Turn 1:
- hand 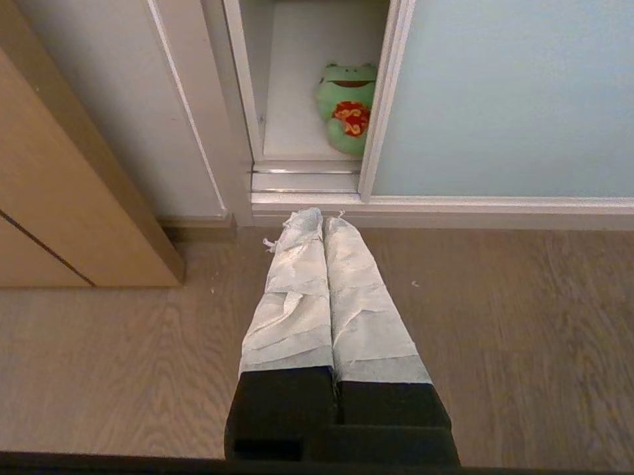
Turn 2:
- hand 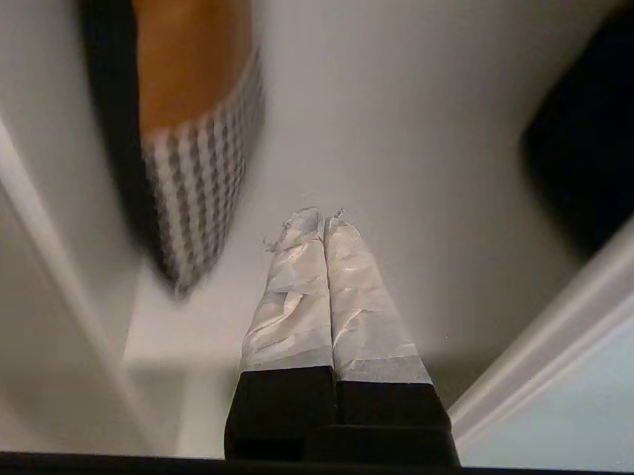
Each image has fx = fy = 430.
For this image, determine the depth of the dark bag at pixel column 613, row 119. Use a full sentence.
The distance between the lens and the dark bag at pixel column 613, row 119 is 709 millimeters.

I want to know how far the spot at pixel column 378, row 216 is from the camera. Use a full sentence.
The spot at pixel column 378, row 216 lies at roughly 658 millimeters from the camera.

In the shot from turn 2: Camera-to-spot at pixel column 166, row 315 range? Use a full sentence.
The spot at pixel column 166, row 315 sits 511 millimeters from the camera.

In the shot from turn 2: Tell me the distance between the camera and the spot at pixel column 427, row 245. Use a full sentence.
Seen from the camera, the spot at pixel column 427, row 245 lies at a depth of 633 millimeters.

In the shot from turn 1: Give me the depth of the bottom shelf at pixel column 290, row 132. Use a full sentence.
The distance between the lens and the bottom shelf at pixel column 290, row 132 is 819 millimeters.

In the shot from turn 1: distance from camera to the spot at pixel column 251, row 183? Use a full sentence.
The camera is separated from the spot at pixel column 251, row 183 by 775 millimeters.

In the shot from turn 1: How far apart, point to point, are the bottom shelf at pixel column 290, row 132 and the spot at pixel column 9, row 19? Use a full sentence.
The distance of the bottom shelf at pixel column 290, row 132 from the spot at pixel column 9, row 19 is about 557 millimeters.

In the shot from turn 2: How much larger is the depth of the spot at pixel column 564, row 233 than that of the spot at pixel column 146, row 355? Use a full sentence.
The spot at pixel column 564, row 233 sits deeper in the scene than the spot at pixel column 146, row 355, by 208 millimeters.

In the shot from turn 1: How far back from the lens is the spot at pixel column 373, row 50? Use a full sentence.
The z-distance from the camera to the spot at pixel column 373, row 50 is 904 millimeters.

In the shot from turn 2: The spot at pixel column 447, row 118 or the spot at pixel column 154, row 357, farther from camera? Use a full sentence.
Of the spot at pixel column 447, row 118 and the spot at pixel column 154, row 357, the one farther from the camera is the spot at pixel column 447, row 118.

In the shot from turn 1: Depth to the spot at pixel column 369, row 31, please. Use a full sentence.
Along the camera's viewing axis, the spot at pixel column 369, row 31 is 935 millimeters out.

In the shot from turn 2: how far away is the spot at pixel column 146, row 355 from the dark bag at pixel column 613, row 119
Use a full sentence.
The spot at pixel column 146, row 355 lies at a distance from the dark bag at pixel column 613, row 119 of about 769 millimeters.

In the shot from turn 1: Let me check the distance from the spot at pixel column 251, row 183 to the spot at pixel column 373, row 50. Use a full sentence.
The 3D distance between the spot at pixel column 251, row 183 and the spot at pixel column 373, row 50 comes to 395 millimeters.

